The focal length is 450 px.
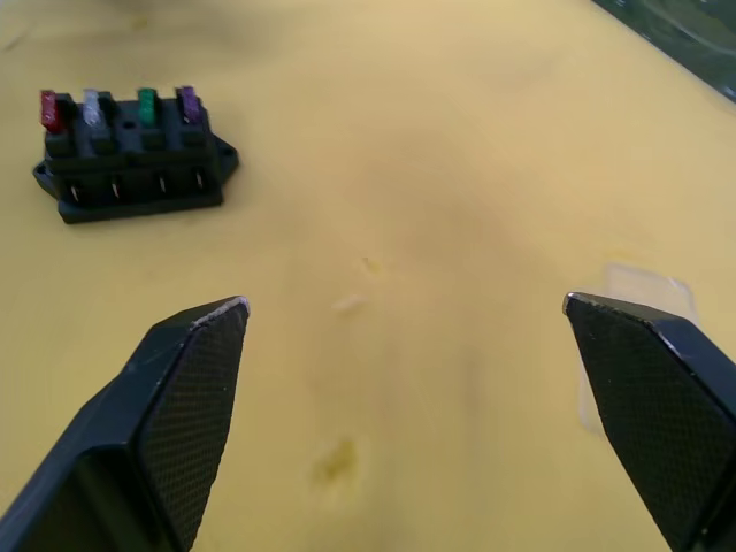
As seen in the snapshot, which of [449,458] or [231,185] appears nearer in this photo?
[449,458]

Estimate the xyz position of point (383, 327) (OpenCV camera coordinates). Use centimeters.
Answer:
(0.6, 2.0, 17.1)

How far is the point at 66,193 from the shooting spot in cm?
17.7

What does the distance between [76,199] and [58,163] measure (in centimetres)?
1.6

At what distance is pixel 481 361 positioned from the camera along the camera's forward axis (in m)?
0.164

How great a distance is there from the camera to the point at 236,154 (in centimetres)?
20.6

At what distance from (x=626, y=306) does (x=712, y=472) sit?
32 millimetres

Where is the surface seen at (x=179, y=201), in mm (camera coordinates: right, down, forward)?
(-80, -31, 190)

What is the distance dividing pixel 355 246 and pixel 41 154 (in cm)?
15.0

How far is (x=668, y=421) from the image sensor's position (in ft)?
0.224

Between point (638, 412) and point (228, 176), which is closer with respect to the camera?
point (638, 412)

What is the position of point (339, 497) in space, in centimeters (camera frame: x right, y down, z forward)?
(-0.8, 6.8, 13.6)

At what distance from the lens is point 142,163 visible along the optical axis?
178 millimetres

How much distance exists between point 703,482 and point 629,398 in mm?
18

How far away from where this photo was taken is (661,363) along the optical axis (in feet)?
0.228

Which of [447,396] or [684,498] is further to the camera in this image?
[447,396]

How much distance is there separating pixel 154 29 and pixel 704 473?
0.313 m

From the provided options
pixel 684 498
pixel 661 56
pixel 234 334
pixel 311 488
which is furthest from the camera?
pixel 661 56

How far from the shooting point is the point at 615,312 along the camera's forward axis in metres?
0.083

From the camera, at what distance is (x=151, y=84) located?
233 mm

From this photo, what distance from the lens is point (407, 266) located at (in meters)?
0.187

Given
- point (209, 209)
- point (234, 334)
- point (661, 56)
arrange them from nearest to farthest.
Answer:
point (234, 334) → point (209, 209) → point (661, 56)

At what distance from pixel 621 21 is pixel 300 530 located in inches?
15.74
